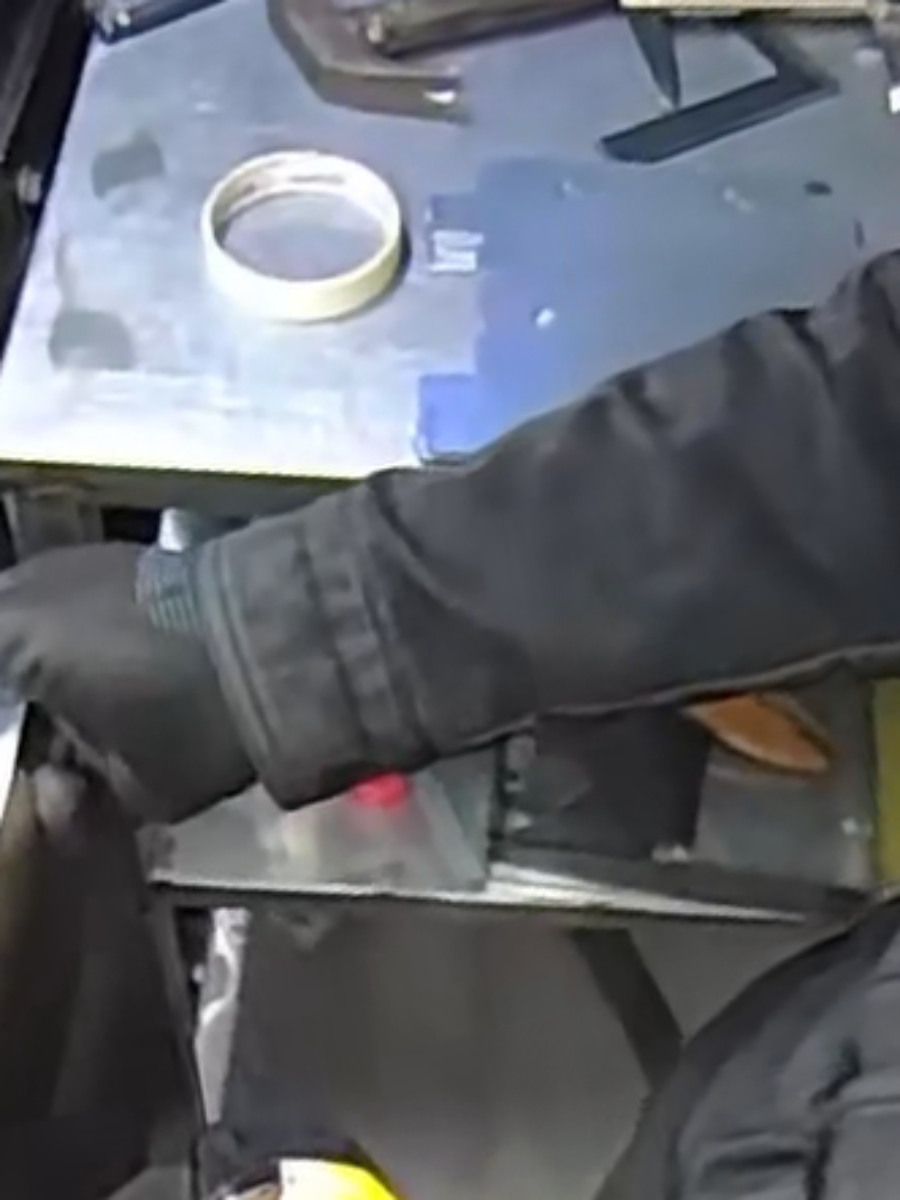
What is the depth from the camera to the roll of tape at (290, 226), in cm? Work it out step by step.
Edge pixels: (198, 234), (407, 234)
True span across the view ≈ 8.7 cm
Span in pixels = 407 − 198 = 209 px
Focal length ≈ 1850 px
Depth = focal length × true span ÷ span in pixels = 1850 × 8.7 ÷ 209 = 77.0 cm
